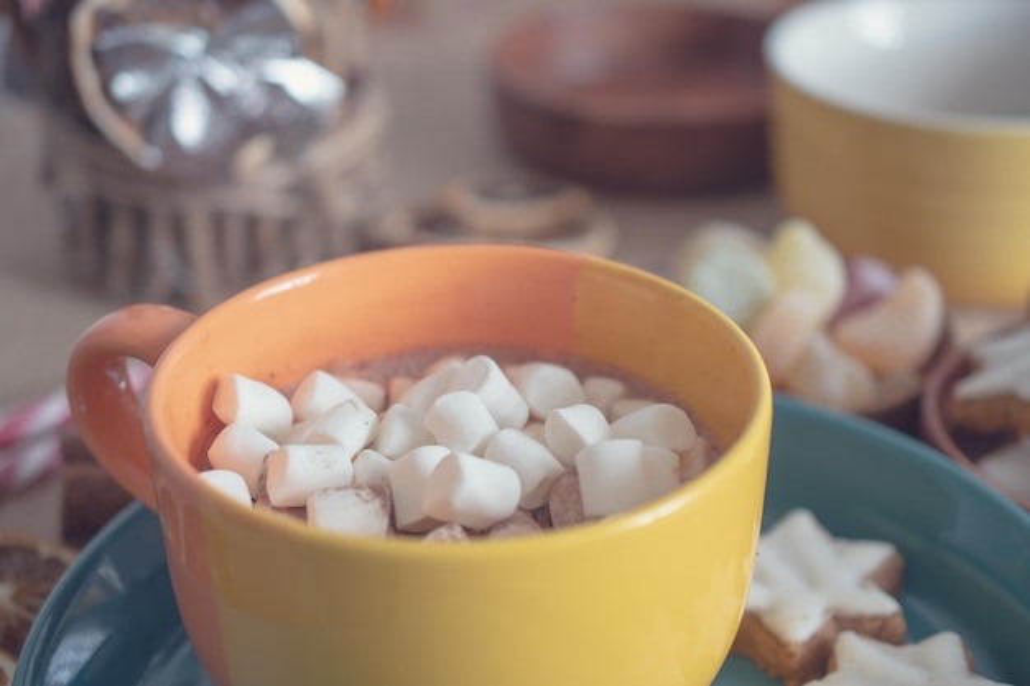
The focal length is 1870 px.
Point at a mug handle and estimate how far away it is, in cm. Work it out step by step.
Location: (115, 390)
Edges: (112, 476), (130, 305)
Size in pixels = sqrt((130 - 112)^2 + (476 - 305)^2) = 172 px
Real size ≈ 3.3 cm
Depth = focal length * real size / size in pixels = 1870 * 3.3 / 172 = 35.9 cm
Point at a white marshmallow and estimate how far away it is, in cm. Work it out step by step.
Location: (471, 491)
Edges: (425, 491), (519, 492)
Size in pixels = sqrt((519 - 425)^2 + (492 - 491)^2) = 94 px
Real size ≈ 1.6 cm
Depth = focal length * real size / size in pixels = 1870 * 1.6 / 94 = 31.8 cm
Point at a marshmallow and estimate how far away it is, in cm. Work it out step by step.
Location: (897, 324)
Edges: (854, 356), (941, 292)
Size in pixels = sqrt((941 - 854)^2 + (356 - 292)^2) = 108 px
Real size ≈ 2.7 cm
Depth = focal length * real size / size in pixels = 1870 * 2.7 / 108 = 46.8 cm
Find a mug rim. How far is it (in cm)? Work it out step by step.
Location: (474, 550)
Edges: (148, 436), (770, 421)
Size in pixels = sqrt((770 - 148)^2 + (436 - 421)^2) = 622 px
Real size ≈ 10.0 cm
Depth = focal length * real size / size in pixels = 1870 * 10.0 / 622 = 30.1 cm
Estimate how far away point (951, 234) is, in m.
0.518
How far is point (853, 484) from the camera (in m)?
0.402
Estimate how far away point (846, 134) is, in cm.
51.9
